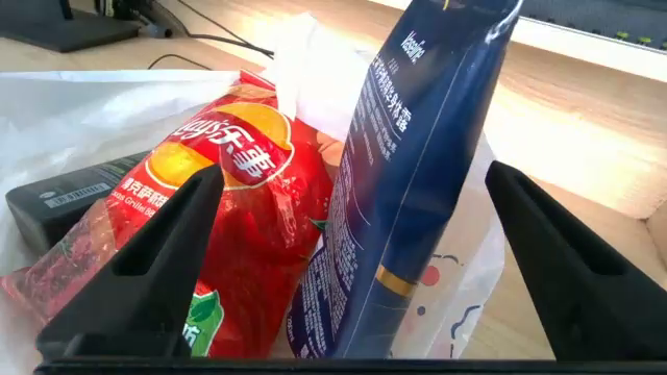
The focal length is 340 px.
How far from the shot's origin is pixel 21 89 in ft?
0.658

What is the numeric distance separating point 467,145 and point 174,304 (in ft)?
0.255

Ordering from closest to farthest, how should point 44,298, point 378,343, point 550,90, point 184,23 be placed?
point 378,343
point 44,298
point 550,90
point 184,23

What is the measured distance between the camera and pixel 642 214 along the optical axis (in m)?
0.401

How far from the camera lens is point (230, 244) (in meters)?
0.155

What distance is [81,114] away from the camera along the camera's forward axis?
233 mm

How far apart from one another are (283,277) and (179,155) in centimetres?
8.0

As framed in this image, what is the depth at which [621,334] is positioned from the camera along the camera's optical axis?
63 mm

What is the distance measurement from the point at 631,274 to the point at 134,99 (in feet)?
0.950

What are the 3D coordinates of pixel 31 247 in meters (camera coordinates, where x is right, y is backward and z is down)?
(-0.179, -0.204, 0.035)

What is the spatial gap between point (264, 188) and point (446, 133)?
0.368 ft

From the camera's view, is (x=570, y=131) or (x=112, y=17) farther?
(x=112, y=17)

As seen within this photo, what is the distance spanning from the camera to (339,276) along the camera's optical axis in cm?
12.2

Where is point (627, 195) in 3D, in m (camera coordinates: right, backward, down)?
(0.350, -0.403, 0.007)

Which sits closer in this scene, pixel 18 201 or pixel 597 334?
pixel 597 334

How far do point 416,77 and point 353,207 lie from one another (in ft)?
0.141

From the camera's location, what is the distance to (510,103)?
16.91 inches

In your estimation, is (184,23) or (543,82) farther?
(184,23)

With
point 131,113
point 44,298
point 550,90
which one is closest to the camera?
point 44,298

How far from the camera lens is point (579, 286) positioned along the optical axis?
0.243 ft

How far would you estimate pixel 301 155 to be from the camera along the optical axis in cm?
18.1

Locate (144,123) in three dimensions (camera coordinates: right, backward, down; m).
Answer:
(-0.144, -0.265, -0.051)

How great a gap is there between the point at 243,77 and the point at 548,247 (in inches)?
10.01
